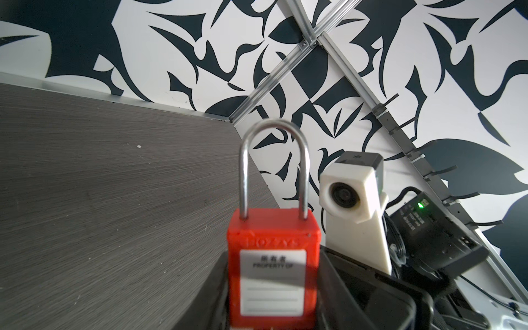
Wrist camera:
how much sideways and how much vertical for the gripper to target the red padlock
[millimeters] 2 right; 29 up
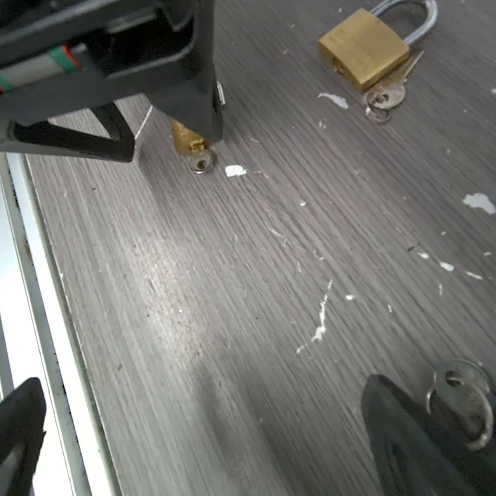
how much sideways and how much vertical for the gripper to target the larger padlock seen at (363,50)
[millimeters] 78 right; 78 up
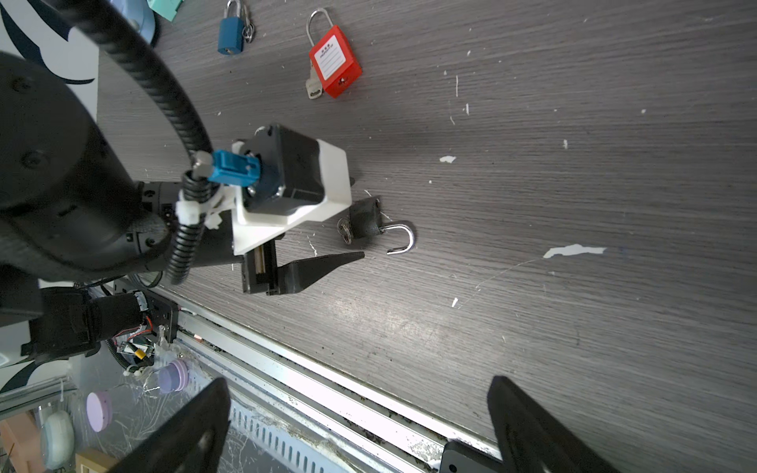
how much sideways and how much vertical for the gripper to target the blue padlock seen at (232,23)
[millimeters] 157 left; 164 up
